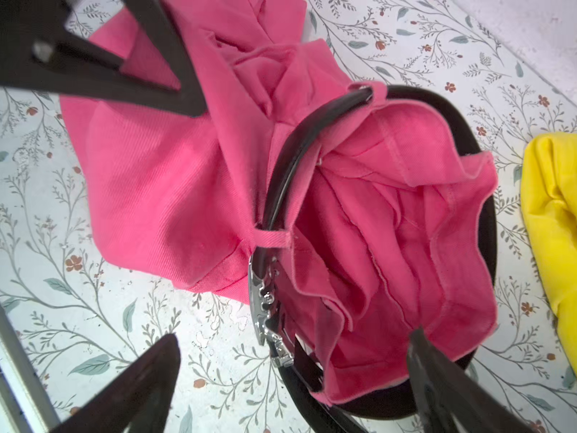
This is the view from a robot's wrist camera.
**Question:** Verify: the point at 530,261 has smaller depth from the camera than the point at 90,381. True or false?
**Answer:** false

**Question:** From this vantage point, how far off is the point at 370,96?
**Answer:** 158 mm

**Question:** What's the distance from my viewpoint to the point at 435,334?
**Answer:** 239 mm

